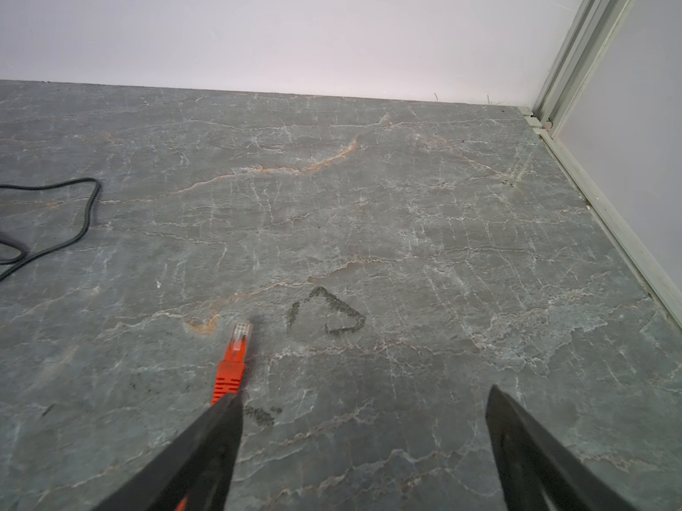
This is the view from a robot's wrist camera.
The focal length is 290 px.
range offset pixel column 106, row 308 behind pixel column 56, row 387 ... 27 millimeters
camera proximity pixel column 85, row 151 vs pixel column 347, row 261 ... pixel column 347, row 261
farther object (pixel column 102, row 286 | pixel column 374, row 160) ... pixel column 374, row 160
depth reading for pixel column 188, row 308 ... 194 millimeters
